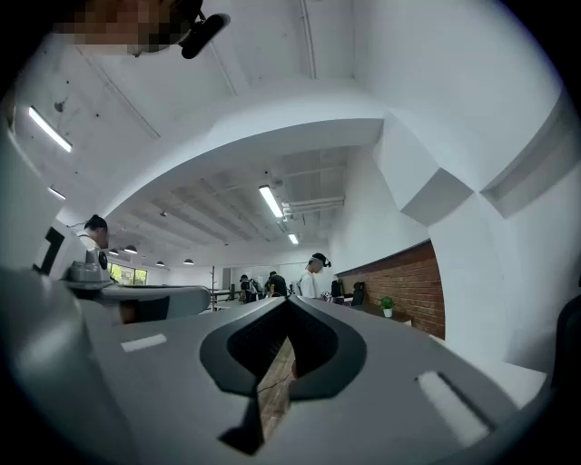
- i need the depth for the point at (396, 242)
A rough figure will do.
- Maybe 44 inches.
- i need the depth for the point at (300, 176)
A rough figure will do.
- Maybe 105 inches.
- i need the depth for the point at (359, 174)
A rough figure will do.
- Maybe 68 inches.
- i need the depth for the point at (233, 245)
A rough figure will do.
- Maybe 232 inches.
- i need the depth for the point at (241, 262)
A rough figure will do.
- Maybe 222 inches.
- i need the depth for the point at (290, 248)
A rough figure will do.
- Maybe 233 inches.
